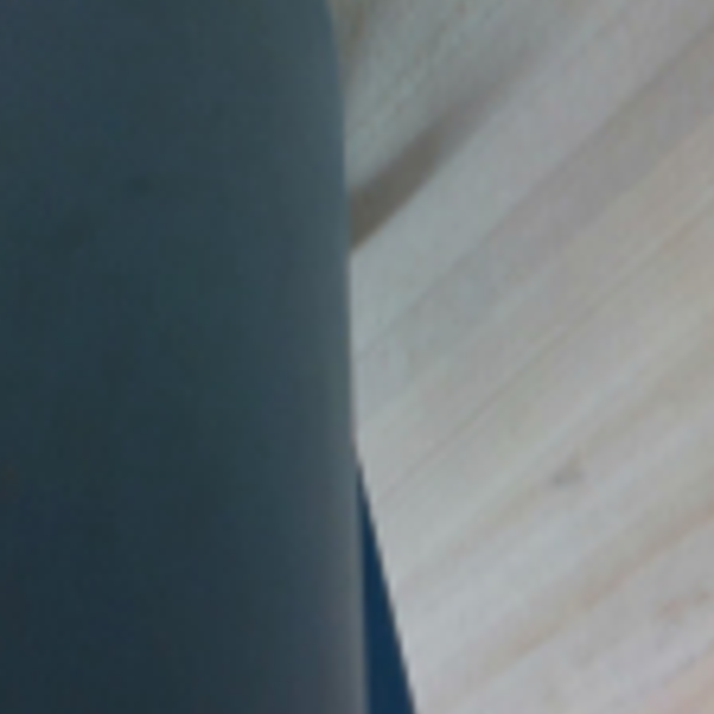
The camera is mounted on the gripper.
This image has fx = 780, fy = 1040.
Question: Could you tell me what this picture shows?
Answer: It shows a large, blurry dark blue-grey object up close on the left, in front of a pale surface that looks like wooden planks.

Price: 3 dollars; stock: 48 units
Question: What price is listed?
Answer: 3 dollars

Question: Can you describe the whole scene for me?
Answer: A smooth, dark blue-grey shape fills the left side of the view, with a narrow sliver of deeper blue beside its lower right edge. The rest is a pale, wood-like surface with diagonal lines and a soft shadow near the top. The image is blurry, so it is hard to say what the dark object is.

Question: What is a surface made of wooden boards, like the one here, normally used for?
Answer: It is normally used as a floor or tabletop to stand or set things on.

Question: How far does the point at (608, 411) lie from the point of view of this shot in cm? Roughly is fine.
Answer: ~16 cm

